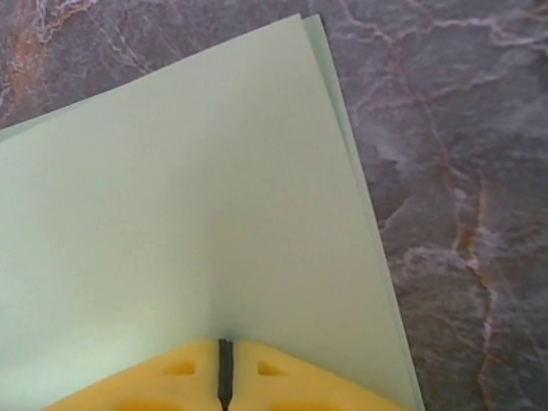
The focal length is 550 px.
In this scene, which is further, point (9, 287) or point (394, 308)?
point (9, 287)

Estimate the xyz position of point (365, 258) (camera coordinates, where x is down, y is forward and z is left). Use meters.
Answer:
(0.007, 0.076, -0.012)

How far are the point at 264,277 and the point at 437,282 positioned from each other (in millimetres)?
25

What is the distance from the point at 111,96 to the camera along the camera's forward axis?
3.39 inches

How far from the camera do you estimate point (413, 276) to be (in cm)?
7.3

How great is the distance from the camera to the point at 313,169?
0.07 m

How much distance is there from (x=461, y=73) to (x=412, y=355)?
1.53 inches

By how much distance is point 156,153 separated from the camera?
85 mm

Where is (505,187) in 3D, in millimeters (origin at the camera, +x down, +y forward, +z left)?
(-2, 64, -26)

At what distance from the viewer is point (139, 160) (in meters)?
0.09

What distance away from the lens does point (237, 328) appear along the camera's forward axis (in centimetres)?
9.0

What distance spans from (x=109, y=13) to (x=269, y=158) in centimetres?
3.7

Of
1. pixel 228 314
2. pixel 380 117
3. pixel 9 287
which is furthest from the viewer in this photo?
pixel 9 287

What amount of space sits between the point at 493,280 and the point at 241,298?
37 mm

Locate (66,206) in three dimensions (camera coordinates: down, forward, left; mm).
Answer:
(0, 97, 38)

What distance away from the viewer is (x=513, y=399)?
0.237 feet

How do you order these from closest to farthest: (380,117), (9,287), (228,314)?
1. (380,117)
2. (228,314)
3. (9,287)

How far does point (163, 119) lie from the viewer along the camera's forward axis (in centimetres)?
8.2

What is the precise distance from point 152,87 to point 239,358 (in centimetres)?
4.3

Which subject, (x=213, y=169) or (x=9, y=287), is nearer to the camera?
(x=213, y=169)

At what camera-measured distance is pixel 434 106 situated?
0.212 ft

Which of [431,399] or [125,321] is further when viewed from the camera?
[125,321]

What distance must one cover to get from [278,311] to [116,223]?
32 millimetres
